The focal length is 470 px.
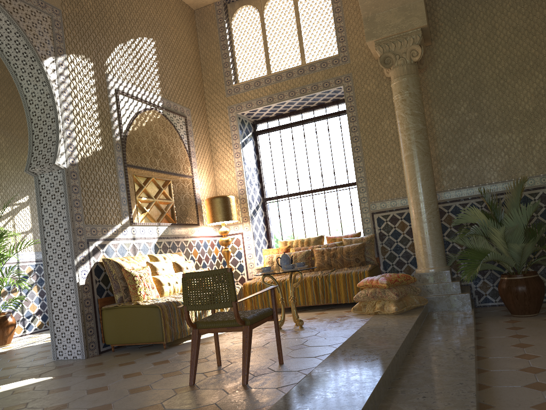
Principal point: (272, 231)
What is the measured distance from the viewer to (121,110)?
9.25m

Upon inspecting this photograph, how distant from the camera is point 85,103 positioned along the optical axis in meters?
8.38

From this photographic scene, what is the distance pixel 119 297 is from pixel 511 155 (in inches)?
319

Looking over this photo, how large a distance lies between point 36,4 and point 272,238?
7736 millimetres

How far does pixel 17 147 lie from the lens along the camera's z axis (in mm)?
12914

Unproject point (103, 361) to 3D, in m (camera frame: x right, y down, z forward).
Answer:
(-2.59, 1.98, 7.21)

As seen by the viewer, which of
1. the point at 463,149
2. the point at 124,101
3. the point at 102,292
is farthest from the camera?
the point at 463,149

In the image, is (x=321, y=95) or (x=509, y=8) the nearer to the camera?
(x=509, y=8)

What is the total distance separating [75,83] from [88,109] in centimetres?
47

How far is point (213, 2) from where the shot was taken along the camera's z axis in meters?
12.3

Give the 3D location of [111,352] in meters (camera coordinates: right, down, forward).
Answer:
(-2.70, 2.03, 7.91)

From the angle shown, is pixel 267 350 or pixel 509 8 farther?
pixel 509 8

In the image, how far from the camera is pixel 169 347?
304 inches

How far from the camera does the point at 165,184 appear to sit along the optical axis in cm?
1073

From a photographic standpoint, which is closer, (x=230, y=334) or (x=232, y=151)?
(x=230, y=334)

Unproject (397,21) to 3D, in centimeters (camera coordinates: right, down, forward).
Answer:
(249, -419, 944)

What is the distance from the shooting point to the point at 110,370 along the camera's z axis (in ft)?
21.0

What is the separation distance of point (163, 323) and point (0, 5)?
5324 mm

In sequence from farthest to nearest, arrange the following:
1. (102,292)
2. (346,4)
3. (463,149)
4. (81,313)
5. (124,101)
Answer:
1. (346,4)
2. (463,149)
3. (124,101)
4. (102,292)
5. (81,313)

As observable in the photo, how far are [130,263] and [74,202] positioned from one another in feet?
4.50

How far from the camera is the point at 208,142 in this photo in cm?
1228

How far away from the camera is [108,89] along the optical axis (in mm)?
8986

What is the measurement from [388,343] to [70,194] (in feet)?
18.1
